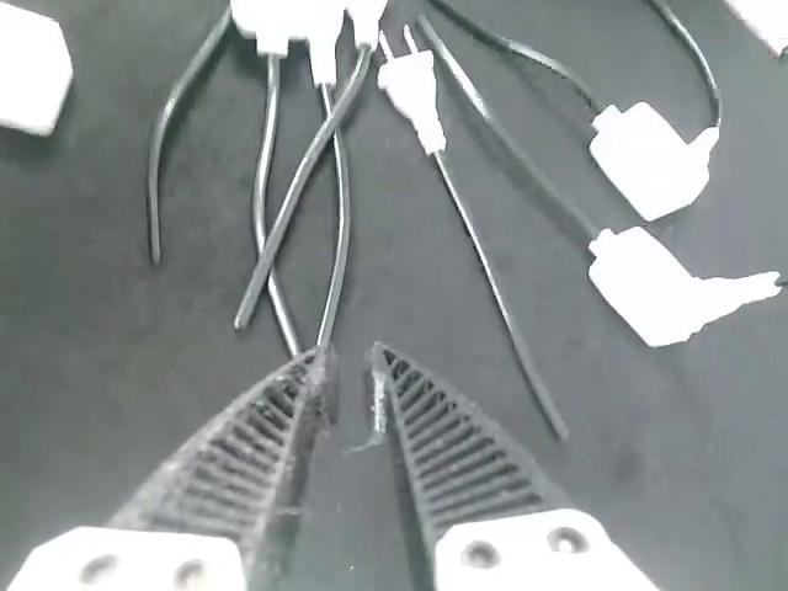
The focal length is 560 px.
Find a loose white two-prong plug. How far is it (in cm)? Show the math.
Pixel: (411, 88)
Edges: (386, 94), (436, 87)
Size in pixels = sqrt((436 - 386)^2 + (94 - 87)^2) = 50 px
Physical size: about 2.2 cm
Depth = focal length * physical size / size in pixels = 560 * 2.2 / 50 = 24.6 cm
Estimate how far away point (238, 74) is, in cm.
22.4
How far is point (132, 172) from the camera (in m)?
0.202
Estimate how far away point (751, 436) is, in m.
0.257
